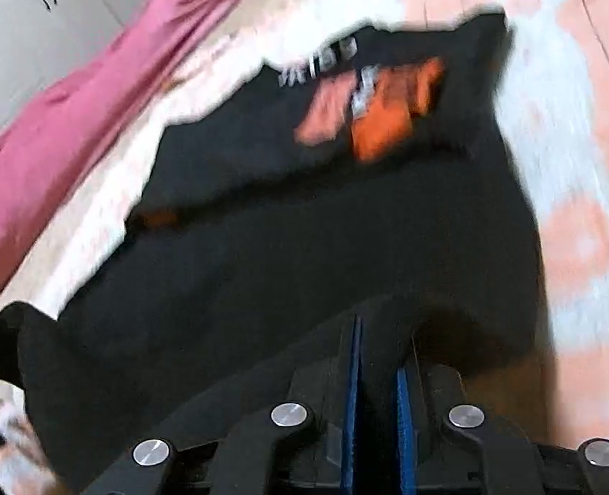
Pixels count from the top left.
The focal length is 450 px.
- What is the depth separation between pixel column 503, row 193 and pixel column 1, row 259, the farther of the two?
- ~565 millimeters
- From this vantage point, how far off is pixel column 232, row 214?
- ~352 millimeters
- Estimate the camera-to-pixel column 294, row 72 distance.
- ~446 millimeters
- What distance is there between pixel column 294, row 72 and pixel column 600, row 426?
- ~425 millimeters
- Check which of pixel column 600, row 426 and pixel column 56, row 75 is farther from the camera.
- pixel column 56, row 75
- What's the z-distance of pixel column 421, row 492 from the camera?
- ~62 millimeters
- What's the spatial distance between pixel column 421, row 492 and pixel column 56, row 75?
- ~2953 millimeters
